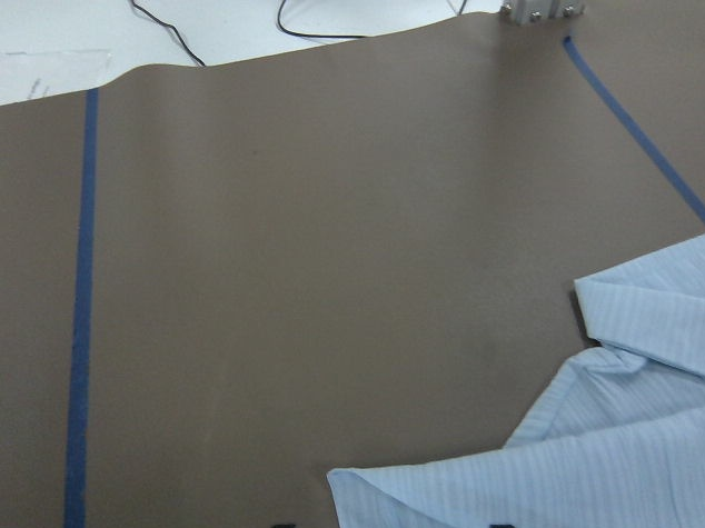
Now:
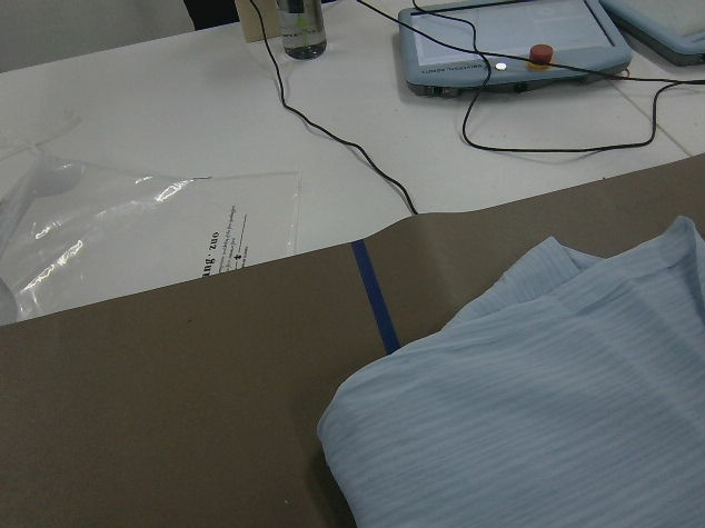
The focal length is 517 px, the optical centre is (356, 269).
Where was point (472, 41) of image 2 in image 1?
out of view
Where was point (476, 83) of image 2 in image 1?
out of view
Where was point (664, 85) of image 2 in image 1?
out of view
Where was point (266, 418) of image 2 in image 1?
out of view
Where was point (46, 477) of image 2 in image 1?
out of view
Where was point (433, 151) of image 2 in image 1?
[246, 35]
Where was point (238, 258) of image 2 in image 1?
hidden
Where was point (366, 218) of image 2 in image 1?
hidden
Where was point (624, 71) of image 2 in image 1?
out of view
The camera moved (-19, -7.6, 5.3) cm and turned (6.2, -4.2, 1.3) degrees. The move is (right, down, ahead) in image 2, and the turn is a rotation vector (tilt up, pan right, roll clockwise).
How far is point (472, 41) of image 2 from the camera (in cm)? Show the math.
Same point in image 1: out of view, so can't triangulate
Depth ≈ 73.5 cm
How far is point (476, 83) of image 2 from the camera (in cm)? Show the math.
Same point in image 1: out of view, so can't triangulate
Depth ≈ 67.6 cm
